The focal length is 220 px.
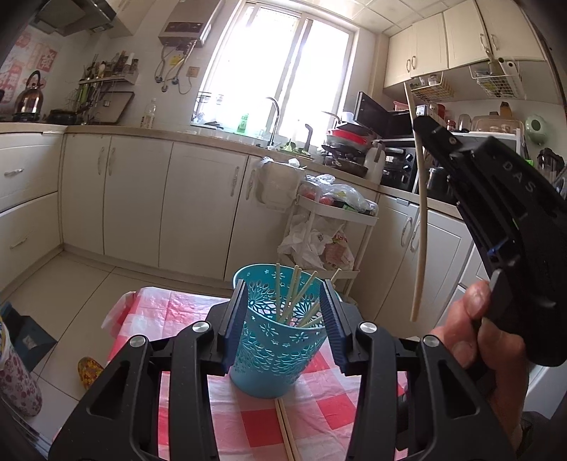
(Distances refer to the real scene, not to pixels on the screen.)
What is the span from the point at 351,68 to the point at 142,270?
7.003ft

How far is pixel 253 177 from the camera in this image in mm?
1004

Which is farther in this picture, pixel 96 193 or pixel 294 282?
pixel 96 193

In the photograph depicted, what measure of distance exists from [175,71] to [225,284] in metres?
1.518

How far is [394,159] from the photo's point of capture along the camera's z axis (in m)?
1.284

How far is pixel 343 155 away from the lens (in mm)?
1295

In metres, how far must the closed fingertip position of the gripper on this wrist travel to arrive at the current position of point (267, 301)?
0.194

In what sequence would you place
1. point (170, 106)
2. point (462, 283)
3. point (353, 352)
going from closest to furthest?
point (353, 352)
point (462, 283)
point (170, 106)

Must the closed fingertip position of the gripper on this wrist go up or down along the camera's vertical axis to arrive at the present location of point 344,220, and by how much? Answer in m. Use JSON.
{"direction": "up", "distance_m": 0.078}

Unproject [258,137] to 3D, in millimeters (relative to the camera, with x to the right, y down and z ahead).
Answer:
(-166, -658, 1446)

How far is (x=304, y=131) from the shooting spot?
1493mm

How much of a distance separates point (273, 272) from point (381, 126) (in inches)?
62.10

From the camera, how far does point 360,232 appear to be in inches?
43.80

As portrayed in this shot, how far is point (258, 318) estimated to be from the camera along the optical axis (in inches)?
7.50

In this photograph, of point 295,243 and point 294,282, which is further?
point 295,243

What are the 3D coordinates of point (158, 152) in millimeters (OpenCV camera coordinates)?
(-582, -371, 869)

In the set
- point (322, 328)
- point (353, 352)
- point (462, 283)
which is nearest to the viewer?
point (353, 352)

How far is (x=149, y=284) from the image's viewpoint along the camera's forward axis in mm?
992

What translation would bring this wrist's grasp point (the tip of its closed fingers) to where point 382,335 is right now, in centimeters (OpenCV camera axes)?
(3.9, 0.5, -6.1)

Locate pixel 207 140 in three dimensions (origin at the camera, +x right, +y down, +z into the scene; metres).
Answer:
(-0.346, -0.415, 0.910)

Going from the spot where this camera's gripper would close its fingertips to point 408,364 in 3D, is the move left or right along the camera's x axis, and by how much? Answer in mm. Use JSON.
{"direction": "right", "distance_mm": 46}

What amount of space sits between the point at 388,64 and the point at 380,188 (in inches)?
49.88

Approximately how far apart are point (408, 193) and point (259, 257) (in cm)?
82.9

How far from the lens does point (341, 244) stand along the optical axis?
1.067 meters

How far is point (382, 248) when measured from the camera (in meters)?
1.061

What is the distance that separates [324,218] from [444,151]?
0.779 meters

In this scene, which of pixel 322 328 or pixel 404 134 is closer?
pixel 322 328
